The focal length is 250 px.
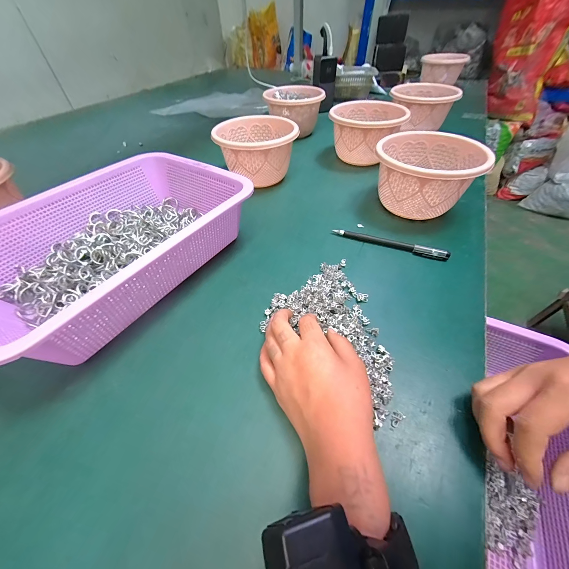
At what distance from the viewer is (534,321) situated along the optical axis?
3.247 feet

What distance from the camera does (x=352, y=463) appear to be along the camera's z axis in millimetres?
142

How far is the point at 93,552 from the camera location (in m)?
0.159

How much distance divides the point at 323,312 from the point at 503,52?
2.573 meters

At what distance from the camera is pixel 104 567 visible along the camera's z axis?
0.154 meters

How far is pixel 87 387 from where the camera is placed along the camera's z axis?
0.752ft

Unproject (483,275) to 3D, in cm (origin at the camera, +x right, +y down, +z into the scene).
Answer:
(24.2, -1.0, 30.0)

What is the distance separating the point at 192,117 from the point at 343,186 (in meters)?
0.563

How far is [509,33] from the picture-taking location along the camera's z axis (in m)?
1.633

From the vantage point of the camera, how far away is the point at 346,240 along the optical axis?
358 millimetres

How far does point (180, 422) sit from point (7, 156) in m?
0.825

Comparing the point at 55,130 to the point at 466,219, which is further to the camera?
the point at 55,130

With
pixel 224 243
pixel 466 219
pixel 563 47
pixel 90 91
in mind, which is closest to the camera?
pixel 224 243

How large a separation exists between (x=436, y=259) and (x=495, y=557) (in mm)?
304

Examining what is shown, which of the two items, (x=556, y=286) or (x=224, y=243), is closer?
(x=224, y=243)

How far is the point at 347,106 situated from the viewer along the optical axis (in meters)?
0.513

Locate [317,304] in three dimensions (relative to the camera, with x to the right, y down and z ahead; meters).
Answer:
(0.036, 0.022, 0.271)

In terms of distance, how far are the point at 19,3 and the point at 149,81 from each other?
1.840 feet

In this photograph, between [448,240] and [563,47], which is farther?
[563,47]

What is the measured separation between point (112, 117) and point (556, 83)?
2689 mm

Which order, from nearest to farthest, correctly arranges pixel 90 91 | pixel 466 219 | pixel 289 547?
pixel 289 547 < pixel 466 219 < pixel 90 91

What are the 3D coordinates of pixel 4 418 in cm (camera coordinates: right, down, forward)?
(-24.1, 11.5, 21.2)

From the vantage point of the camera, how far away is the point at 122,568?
0.154m
